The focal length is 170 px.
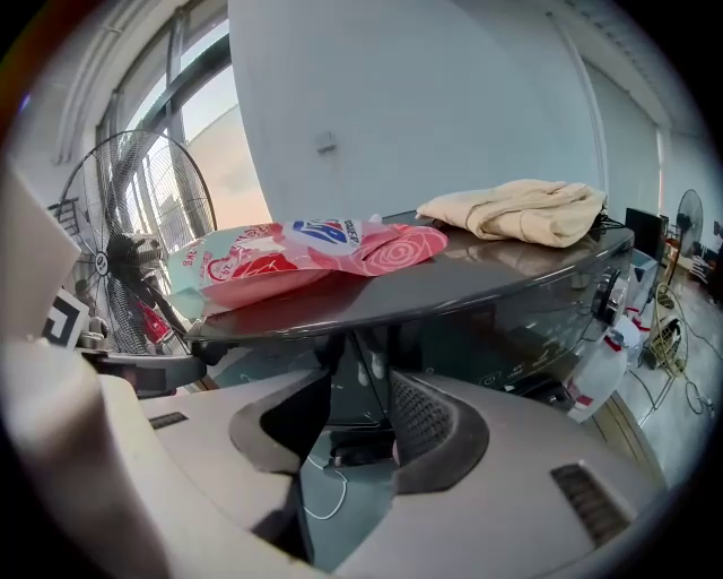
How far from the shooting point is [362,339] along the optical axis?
10.8 cm

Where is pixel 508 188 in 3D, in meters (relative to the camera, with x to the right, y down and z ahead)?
(0.205, -0.139, 0.173)

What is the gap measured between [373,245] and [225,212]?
1578mm

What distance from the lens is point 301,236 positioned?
0.153 metres

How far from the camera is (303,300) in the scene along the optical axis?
13.6cm

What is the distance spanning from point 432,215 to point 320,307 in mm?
201

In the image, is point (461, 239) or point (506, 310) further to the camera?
point (461, 239)

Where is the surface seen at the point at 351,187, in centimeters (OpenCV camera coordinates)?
(-4.2, -46.1, 71.3)

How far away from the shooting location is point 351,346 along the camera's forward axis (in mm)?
110

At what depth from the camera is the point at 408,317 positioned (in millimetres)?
101

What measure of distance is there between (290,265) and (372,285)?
0.065 meters

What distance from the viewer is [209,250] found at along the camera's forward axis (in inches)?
5.50

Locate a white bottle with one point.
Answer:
(601, 368)

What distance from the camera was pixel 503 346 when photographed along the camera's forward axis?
107 mm

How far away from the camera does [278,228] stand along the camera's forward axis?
0.200m

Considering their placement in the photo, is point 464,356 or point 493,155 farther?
point 493,155

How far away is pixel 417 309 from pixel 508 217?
0.417 feet

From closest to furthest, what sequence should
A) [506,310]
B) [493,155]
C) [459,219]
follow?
[506,310] → [459,219] → [493,155]
